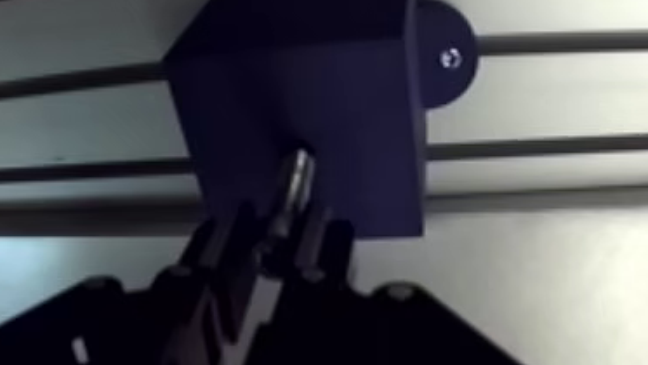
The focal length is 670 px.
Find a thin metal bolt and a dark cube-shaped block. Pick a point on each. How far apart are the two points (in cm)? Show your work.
Thin metal bolt: pixel (450, 56), depth ≈ 25.0 cm
Dark cube-shaped block: pixel (292, 54), depth ≈ 19.0 cm
Gap in the image plane ≈ 5.1 cm
Depth gap = 25.0 - 19.0 = 6.0 cm
Total distance = √(gap in the image plane² + depth gap²) = √(5.1² + 6.0²) = 7.9 cm
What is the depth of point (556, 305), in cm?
33.1
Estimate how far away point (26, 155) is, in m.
0.30
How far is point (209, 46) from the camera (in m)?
0.20
